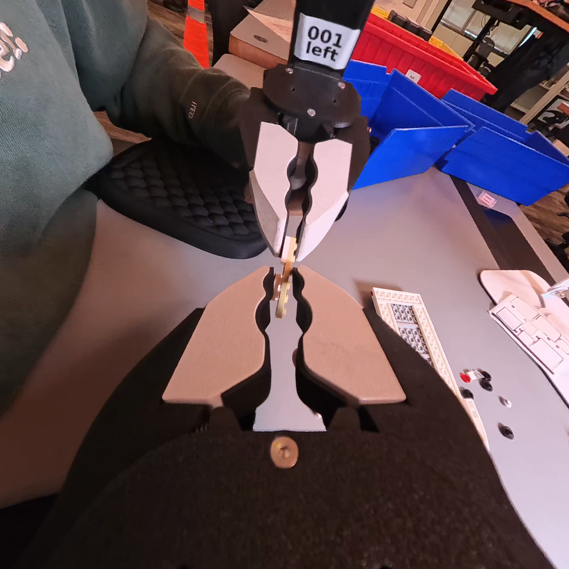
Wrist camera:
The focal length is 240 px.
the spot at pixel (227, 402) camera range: 65 mm
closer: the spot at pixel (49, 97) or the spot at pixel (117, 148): the spot at pixel (49, 97)
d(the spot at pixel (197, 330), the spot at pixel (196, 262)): 157 mm
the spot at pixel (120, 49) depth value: 233 mm
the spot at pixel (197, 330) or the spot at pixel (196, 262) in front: the spot at pixel (197, 330)
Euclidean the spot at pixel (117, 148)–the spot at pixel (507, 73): 3802 mm
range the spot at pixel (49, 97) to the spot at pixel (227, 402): 207 mm
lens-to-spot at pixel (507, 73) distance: 2412 mm
